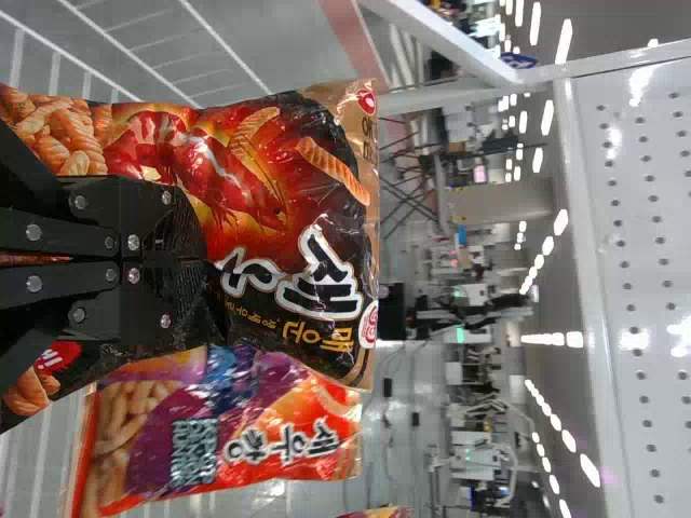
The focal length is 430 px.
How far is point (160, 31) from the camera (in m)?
0.311
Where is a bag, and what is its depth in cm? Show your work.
Position in the image: (202, 420)
Opposite edges: (74, 443), (358, 399)
Size in pixels = sqrt((358 - 74)^2 + (443 - 399)^2) = 287 px
Actual size ≈ 21.0 cm
Distance = focal length * actual size / size in pixels = 430 * 21.0 / 287 = 31.5 cm
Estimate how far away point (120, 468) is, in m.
0.286
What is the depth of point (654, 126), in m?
0.321
